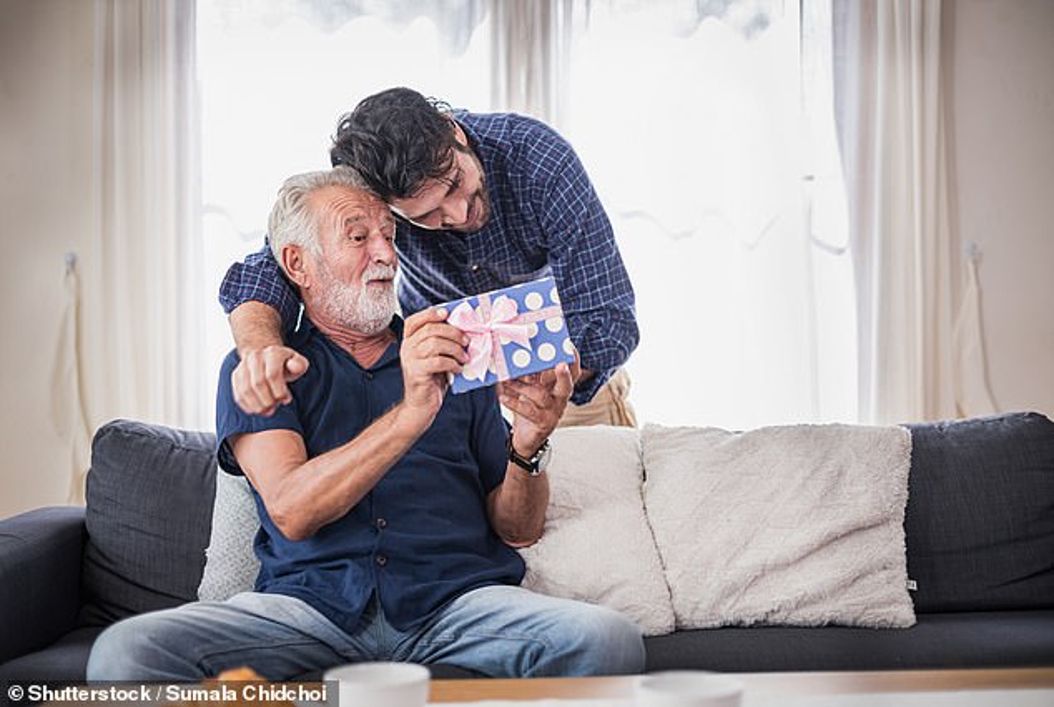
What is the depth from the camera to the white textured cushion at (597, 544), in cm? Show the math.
Opposite edges: (605, 426), (645, 635)
True span across the line of sight ≈ 40.3 cm
Apparent span = sqrt((645 - 605)^2 + (635 - 426)^2) = 213 px
Focal length ≈ 1170 px
Depth = focal length * true span / apparent span = 1170 * 40.3 / 213 = 221.4 cm
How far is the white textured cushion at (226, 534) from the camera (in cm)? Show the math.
Opposite edges: (240, 476), (220, 600)
True span across the line of sight ≈ 23.2 cm
Apparent span = sqrt((240 - 220)^2 + (600 - 476)^2) = 126 px
Depth = focal length * true span / apparent span = 1170 * 23.2 / 126 = 215.4 cm
